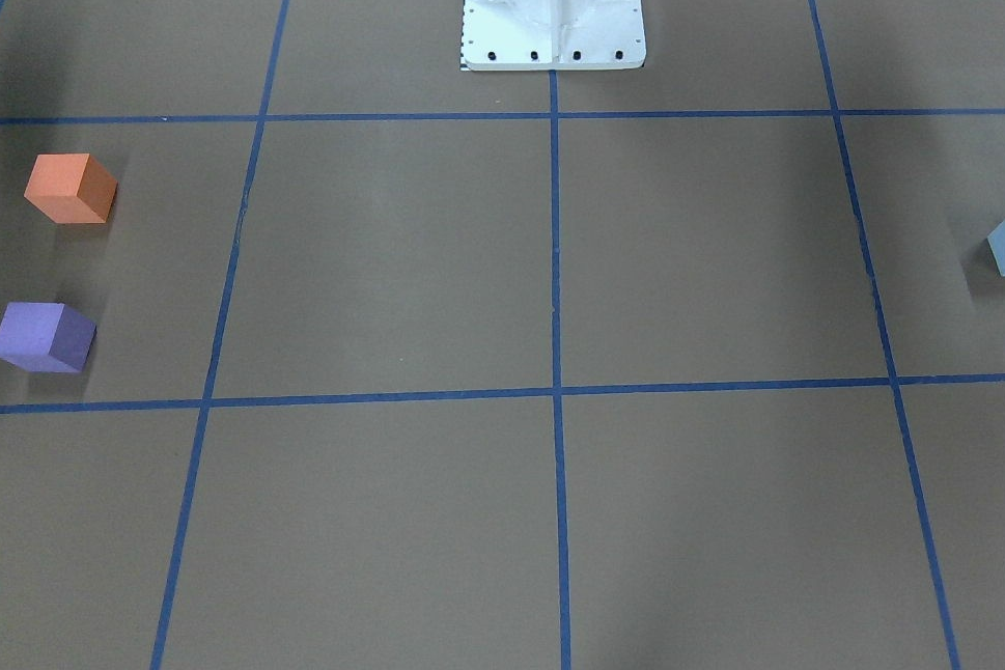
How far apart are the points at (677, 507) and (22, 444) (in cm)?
71.9
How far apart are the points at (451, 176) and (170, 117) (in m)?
0.39
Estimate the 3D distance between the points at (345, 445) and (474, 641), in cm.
25.2
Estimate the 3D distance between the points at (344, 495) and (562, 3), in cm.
69.5
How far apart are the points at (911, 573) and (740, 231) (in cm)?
44.2
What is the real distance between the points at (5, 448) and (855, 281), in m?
1.00
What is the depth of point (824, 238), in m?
0.93
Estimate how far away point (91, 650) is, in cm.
70.4
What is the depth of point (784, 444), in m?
0.82
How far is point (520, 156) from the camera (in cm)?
96.4
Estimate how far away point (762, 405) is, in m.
0.84
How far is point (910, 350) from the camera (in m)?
0.88
